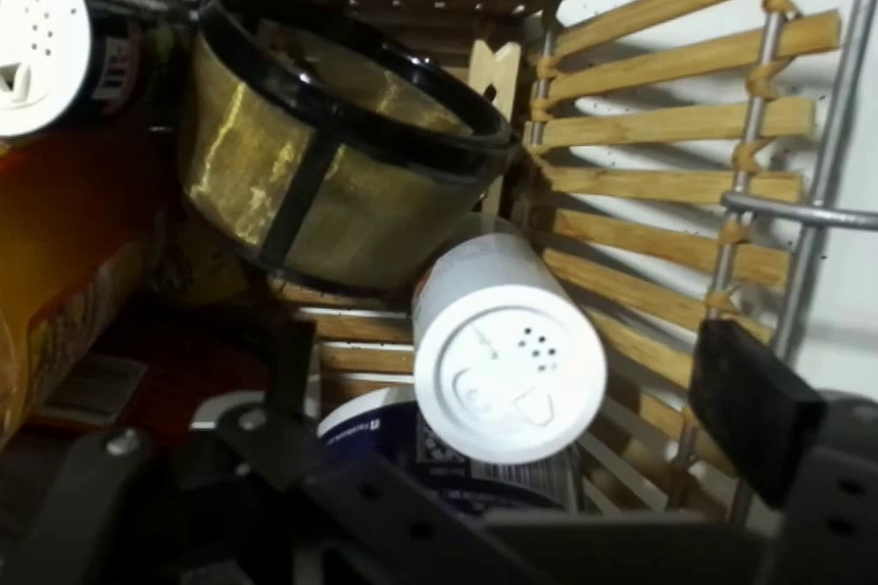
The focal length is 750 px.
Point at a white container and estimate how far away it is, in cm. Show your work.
Position in the image: (508, 344)
Edges: (421, 407), (565, 295)
Apparent size = √((565 − 421)² + (407 − 295)²) = 182 px
Actual size ≈ 3.9 cm
Depth = focal length × actual size / apparent size = 750 × 3.9 / 182 = 16.1 cm
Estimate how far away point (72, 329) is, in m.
0.169
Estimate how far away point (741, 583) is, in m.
0.085
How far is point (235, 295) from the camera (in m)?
0.265
